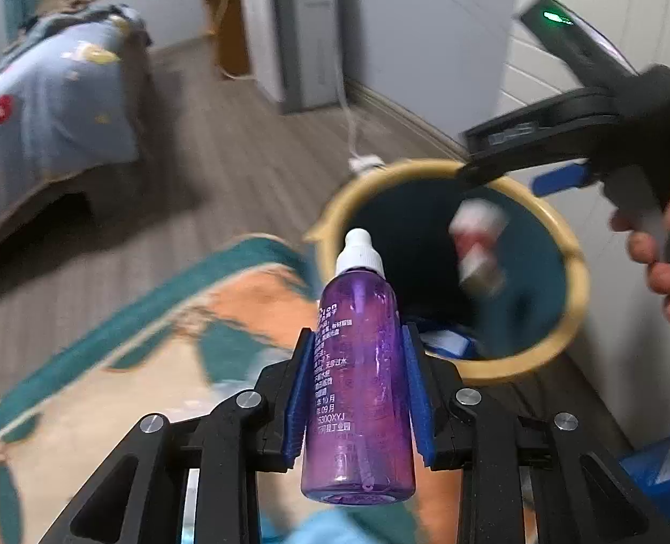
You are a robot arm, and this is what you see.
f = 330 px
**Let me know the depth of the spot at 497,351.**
~41.7 centimetres

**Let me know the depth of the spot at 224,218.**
~72.6 centimetres

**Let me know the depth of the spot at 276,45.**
~85.4 centimetres

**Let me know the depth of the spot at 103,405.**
~22.8 centimetres

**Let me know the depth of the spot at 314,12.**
~80.7 centimetres

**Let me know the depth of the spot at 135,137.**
~63.2 centimetres

